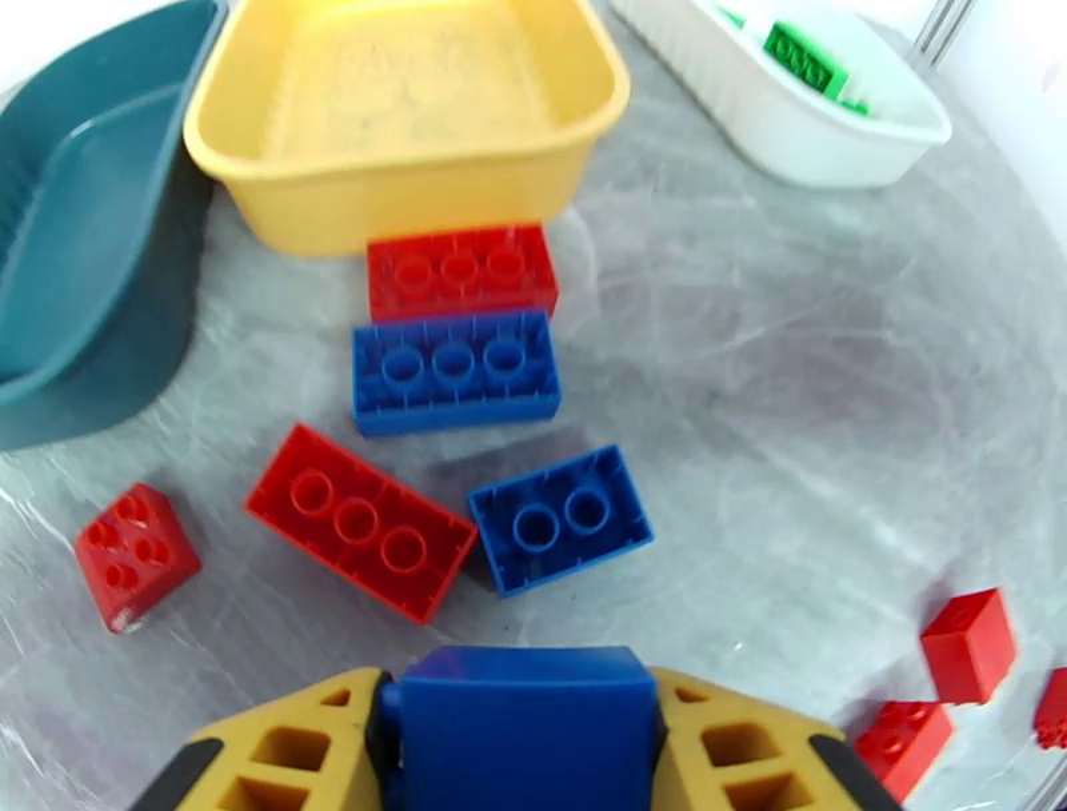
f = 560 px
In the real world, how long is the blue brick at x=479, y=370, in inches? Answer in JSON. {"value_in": 2.5}
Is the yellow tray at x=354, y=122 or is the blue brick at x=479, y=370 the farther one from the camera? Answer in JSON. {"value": "yellow tray"}
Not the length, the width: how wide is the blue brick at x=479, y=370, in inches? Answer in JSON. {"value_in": 1.4}
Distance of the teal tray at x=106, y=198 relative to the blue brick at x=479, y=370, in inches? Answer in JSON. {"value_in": 9.0}
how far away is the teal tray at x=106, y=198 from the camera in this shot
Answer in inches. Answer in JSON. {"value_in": 8.3}
